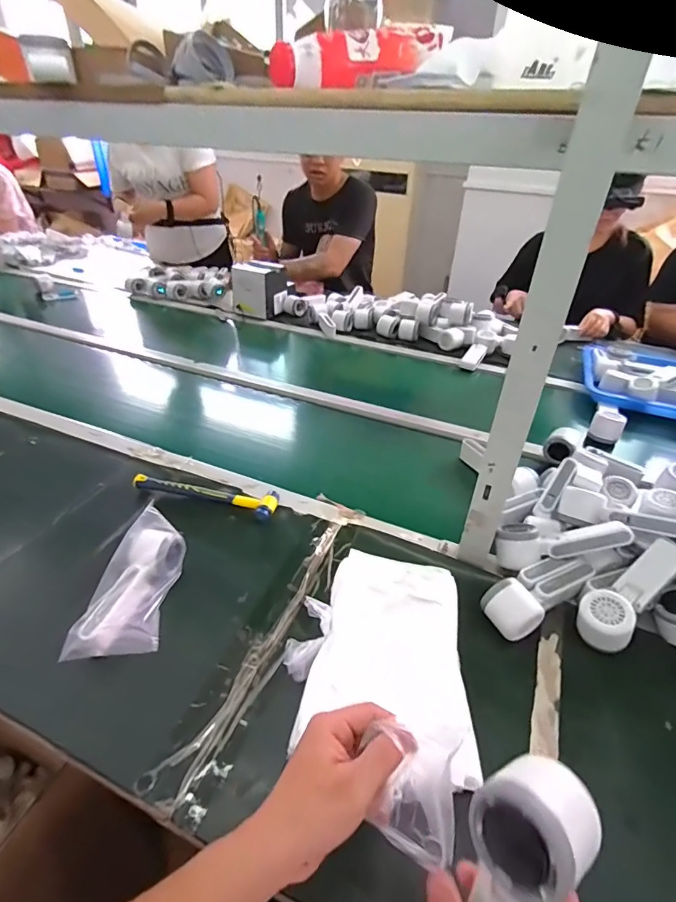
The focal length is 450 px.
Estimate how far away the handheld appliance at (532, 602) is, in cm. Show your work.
Edges: (497, 631), (582, 560)
Actual size across the view ≈ 14.3 cm
Size in pixels = √((582 − 497)² + (631 − 560)²) = 111 px
Depth = focal length × actual size / size in pixels = 450 × 14.3 / 111 = 58.0 cm
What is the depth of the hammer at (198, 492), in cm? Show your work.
Edges: (132, 485), (278, 505)
Actual size across the view ≈ 24.4 cm
Size in pixels = √((278 − 132)² + (505 − 485)²) = 147 px
Depth = focal length × actual size / size in pixels = 450 × 24.4 / 147 = 74.7 cm
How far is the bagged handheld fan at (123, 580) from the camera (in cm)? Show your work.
Edges: (152, 504), (60, 662)
Actual size across the view ≈ 22.7 cm
Size in pixels = √((152 − 60)² + (662 − 504)²) = 183 px
Depth = focal length × actual size / size in pixels = 450 × 22.7 / 183 = 55.8 cm
